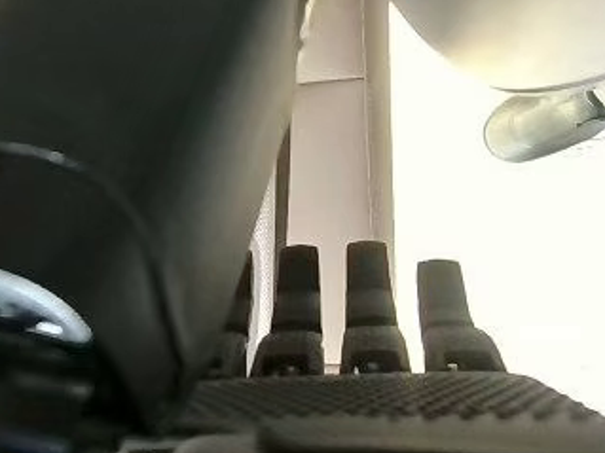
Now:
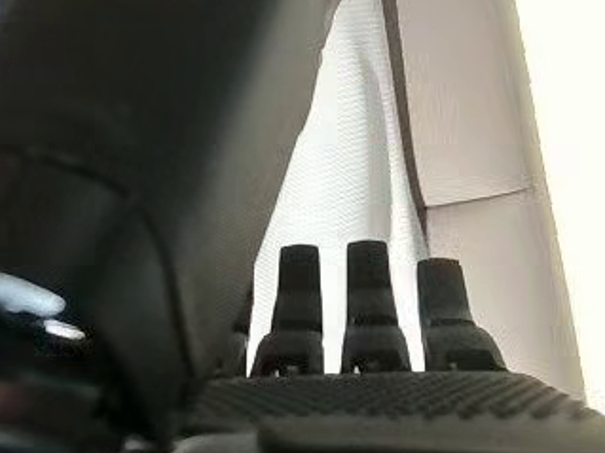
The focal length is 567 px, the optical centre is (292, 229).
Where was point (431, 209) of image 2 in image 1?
hidden
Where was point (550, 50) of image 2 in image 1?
[414, 225]
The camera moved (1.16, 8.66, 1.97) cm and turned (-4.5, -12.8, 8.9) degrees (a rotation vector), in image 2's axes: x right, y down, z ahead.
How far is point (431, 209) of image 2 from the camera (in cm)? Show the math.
Match in image 1: hidden, so can't triangulate
Depth by eye: about 51.8 cm
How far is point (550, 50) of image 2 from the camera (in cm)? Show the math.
Match in image 1: (414, 225)
Lens distortion: small
Corrected for the turn = (414, 225) rotated by (4.5, 12.8, -8.9) degrees = (550, 147)
Parallax in y = 147 - 50 = 97 px
Pixels from centre = 147 - 229 = -82 px
Depth = (focal length * move down - pixels from centre * move ahead) / parallax = (567 * 8.66 - (-82) * 1.97) / 97 = (4910.22 - (-161.54)) / 97 = 5071.76 / 97 = 52.3 cm
